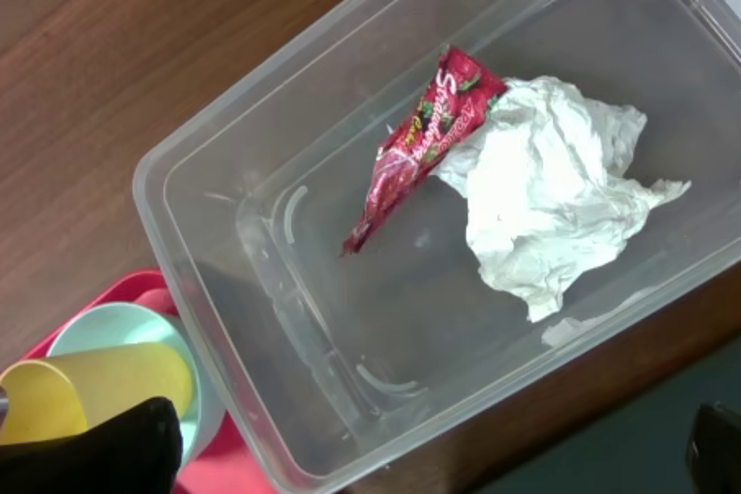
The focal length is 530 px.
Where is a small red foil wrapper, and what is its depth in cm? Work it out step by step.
Location: (465, 90)
Endpoints: (348, 253), (480, 64)
Span in the image = sqrt((480 - 348)**2 + (253 - 64)**2) = 231 px
Physical span ~ 13.5 cm
Distance = focal length * physical span / span in the image = 530 * 13.5 / 231 = 31.0 cm
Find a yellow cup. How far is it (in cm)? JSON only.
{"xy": [72, 390], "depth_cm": 26.0}
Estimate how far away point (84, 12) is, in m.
0.41
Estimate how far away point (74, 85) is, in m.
0.41
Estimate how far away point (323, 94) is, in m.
0.30
